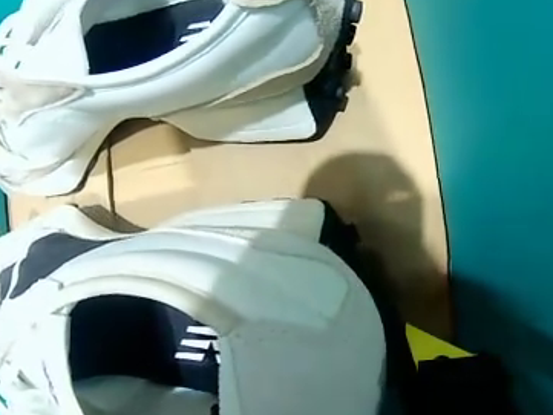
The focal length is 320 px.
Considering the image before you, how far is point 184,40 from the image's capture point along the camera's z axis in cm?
14.8

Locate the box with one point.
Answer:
(510,133)

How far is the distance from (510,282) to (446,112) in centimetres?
9.1

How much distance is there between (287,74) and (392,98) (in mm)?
84

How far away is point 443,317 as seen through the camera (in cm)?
17.1

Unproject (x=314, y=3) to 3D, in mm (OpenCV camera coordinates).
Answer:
(8, -65, 89)

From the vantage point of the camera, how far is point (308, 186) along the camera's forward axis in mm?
181

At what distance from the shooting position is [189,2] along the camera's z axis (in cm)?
14.5

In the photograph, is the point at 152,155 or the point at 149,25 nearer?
the point at 149,25

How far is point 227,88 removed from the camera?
11.3 cm

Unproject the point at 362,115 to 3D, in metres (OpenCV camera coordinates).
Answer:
(0.047, -0.053, 0.175)

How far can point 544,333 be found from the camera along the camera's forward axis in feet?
0.250

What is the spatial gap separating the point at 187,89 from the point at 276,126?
0.218ft

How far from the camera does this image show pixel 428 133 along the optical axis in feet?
0.557

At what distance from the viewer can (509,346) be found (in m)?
0.102

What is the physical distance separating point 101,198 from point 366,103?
0.606ft

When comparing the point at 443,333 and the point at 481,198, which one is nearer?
the point at 481,198

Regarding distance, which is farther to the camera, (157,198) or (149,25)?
(157,198)
